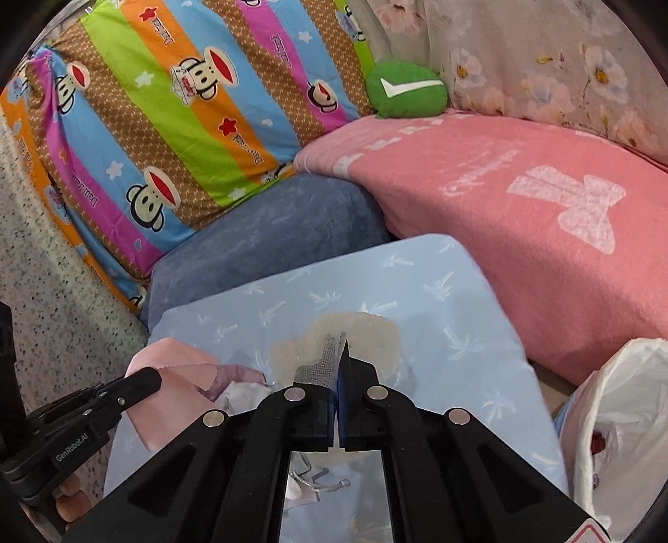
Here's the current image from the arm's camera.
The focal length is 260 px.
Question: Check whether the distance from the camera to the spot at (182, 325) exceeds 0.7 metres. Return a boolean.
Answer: False

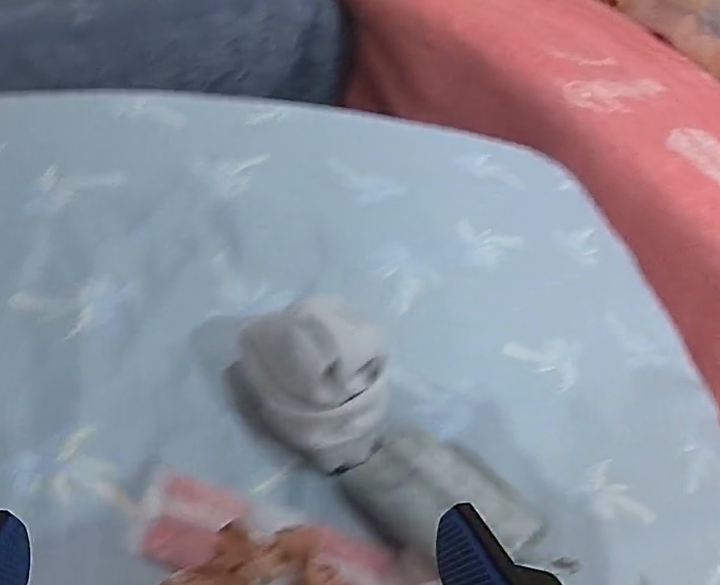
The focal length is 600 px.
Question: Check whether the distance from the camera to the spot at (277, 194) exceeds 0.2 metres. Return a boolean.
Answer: True

